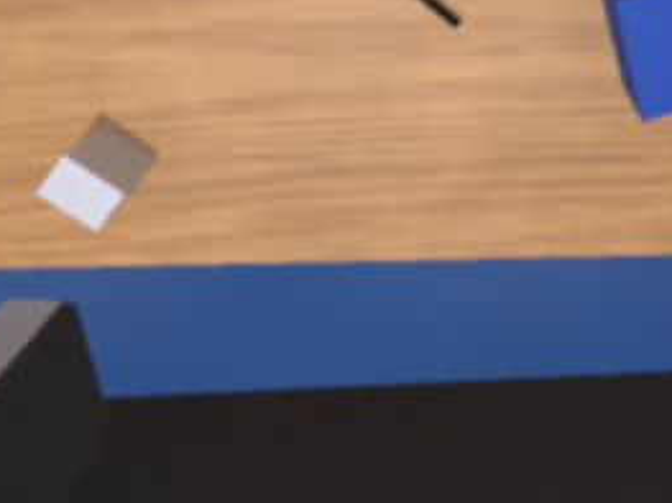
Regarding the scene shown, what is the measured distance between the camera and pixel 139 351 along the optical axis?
47.6 cm

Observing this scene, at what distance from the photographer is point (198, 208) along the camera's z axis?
41.7cm

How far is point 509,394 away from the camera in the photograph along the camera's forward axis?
832 millimetres

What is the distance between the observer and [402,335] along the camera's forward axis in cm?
44.0

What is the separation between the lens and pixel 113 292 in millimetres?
456

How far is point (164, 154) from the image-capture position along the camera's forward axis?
15.89 inches

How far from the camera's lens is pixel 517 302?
41.5cm

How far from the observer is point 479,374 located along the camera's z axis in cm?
44.6
